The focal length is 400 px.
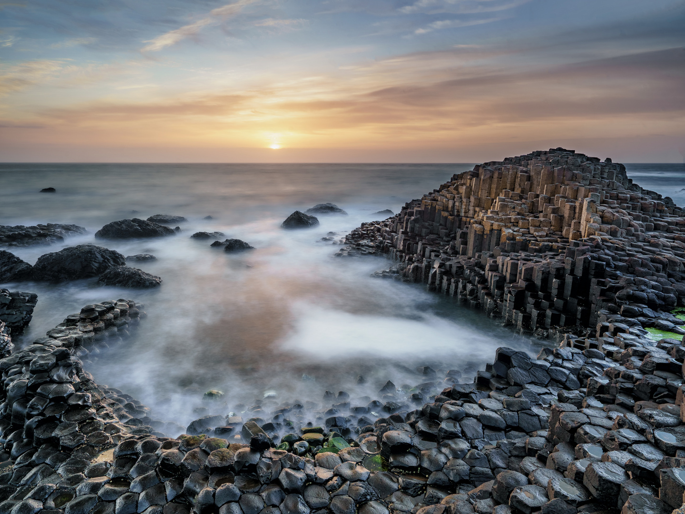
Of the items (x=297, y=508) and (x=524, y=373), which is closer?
(x=297, y=508)

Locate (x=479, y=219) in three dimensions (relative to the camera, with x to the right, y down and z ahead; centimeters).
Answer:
(426, -118, 1270)

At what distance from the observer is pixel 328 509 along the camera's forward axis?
370cm

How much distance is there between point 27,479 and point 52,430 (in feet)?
2.16

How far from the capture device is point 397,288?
40.4 feet

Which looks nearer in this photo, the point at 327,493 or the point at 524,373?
the point at 327,493

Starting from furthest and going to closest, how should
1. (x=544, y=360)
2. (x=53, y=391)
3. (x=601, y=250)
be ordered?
(x=601, y=250), (x=544, y=360), (x=53, y=391)

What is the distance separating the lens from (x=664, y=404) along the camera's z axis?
13.2 feet

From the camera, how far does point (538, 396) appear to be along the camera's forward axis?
5.27 m

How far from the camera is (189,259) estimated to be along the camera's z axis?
51.0 ft

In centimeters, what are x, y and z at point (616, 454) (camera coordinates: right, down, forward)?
(217, 157, 324)

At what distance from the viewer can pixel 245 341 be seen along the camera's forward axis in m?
8.83

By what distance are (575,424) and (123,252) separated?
17.1 m

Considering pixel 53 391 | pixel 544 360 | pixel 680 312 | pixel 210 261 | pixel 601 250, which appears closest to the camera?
pixel 53 391

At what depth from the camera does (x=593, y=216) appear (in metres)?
10.1

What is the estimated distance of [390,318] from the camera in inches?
401

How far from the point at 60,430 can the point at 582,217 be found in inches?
450

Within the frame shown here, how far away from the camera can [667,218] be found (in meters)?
11.4

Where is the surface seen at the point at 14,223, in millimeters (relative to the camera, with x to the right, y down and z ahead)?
(-19190, -1935, 23265)

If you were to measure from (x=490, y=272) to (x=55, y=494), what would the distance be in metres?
9.35

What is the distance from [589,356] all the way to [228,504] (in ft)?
17.6

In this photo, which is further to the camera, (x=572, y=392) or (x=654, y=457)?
(x=572, y=392)

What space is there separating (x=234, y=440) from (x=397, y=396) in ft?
8.59
